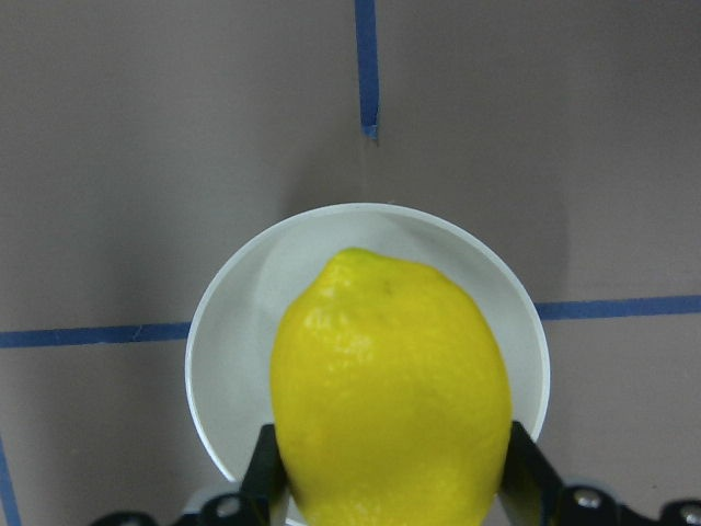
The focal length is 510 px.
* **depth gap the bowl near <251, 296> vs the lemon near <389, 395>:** 5 inches
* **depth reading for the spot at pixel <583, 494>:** 4 inches
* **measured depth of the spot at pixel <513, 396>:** 9 inches
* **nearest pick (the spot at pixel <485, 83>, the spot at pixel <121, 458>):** the spot at pixel <485, 83>
